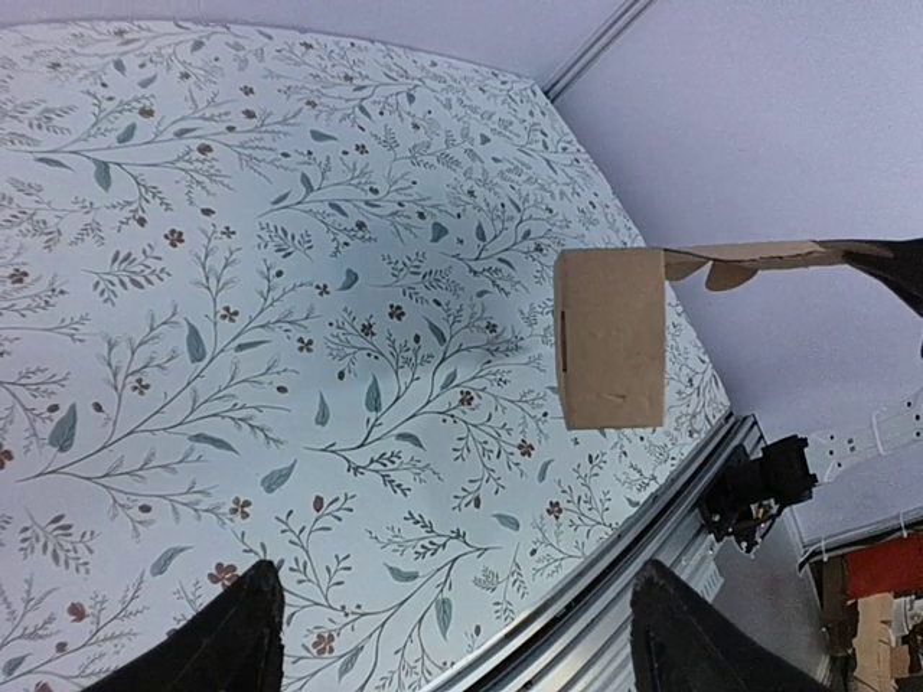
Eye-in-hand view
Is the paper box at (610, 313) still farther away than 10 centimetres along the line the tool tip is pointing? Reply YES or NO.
YES
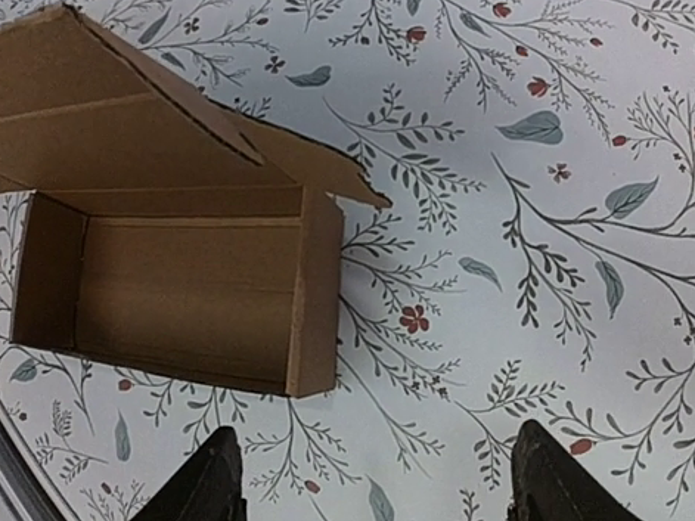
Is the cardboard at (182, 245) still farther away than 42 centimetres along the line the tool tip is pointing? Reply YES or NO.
NO
